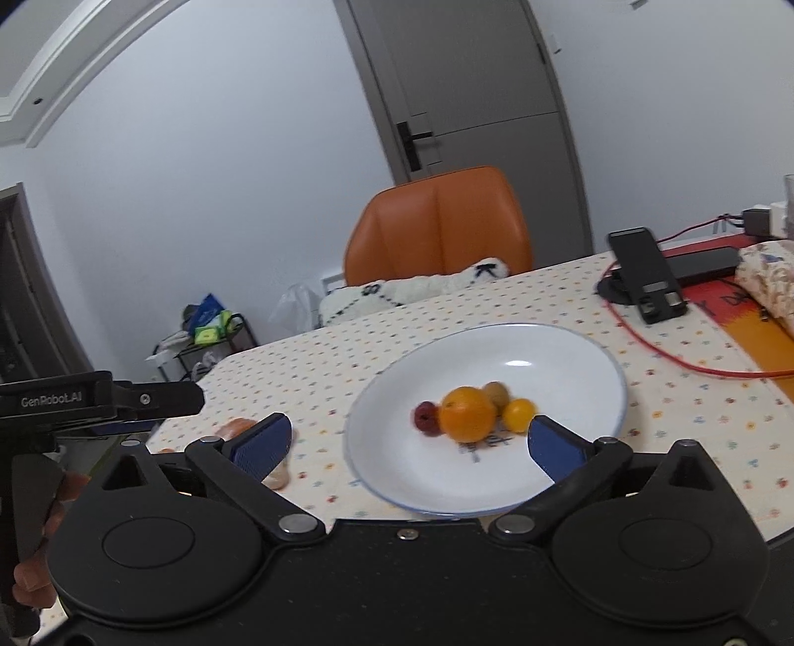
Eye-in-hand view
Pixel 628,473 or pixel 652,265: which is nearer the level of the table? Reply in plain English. Pixel 652,265 is lower.
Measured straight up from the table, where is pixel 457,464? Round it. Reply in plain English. Its height is 0 cm.
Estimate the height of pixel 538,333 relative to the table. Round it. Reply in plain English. Its height is 4 cm.
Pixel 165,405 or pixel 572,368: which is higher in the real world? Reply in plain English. It's pixel 165,405.
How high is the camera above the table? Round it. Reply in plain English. The camera is at 20 cm.
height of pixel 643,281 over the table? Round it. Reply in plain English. Its height is 3 cm.
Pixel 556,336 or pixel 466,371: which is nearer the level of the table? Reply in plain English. Pixel 466,371 is lower.
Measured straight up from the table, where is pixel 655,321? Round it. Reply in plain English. It's 0 cm up.
